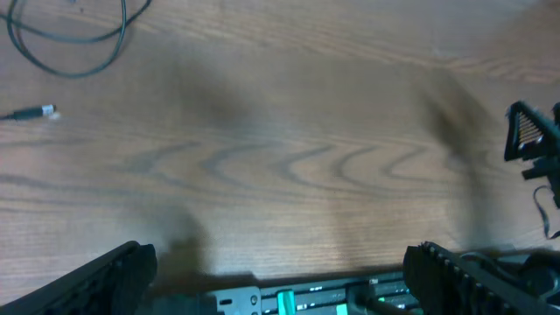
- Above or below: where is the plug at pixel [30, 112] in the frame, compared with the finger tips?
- above
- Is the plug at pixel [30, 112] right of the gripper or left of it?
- left
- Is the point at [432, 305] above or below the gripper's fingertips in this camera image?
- below
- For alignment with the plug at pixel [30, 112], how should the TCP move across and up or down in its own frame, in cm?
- 32.6 centimeters to the left, 3.5 centimeters down
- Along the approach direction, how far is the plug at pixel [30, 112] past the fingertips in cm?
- around 28.1 centimeters
